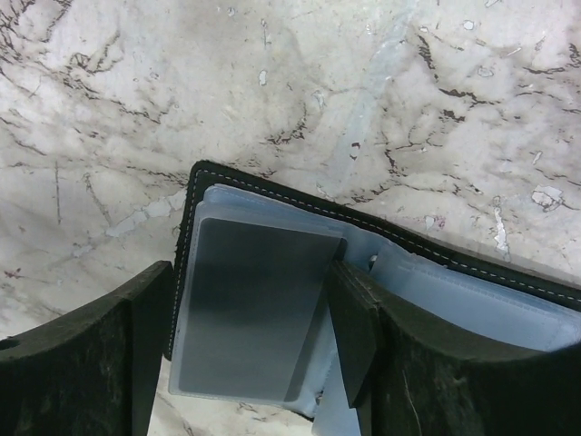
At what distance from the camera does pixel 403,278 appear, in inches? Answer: That's 5.4 inches.
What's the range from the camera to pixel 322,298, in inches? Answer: About 6.1 inches.
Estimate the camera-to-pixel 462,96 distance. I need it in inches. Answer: It's roughly 4.8 inches from the lens.
